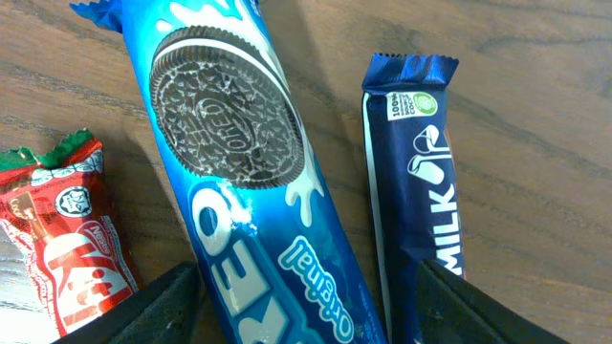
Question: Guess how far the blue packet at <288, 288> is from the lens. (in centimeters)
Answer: Around 7.8 centimeters

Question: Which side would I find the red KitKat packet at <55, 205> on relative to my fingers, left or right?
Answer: Left

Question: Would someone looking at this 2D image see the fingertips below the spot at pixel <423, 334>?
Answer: No

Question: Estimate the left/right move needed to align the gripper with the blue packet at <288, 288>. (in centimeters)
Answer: Left by 0.3 centimeters

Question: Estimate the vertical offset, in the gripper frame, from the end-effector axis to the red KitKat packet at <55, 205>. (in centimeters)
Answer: Up by 2.5 centimeters

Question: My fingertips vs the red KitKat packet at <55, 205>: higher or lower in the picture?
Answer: Lower

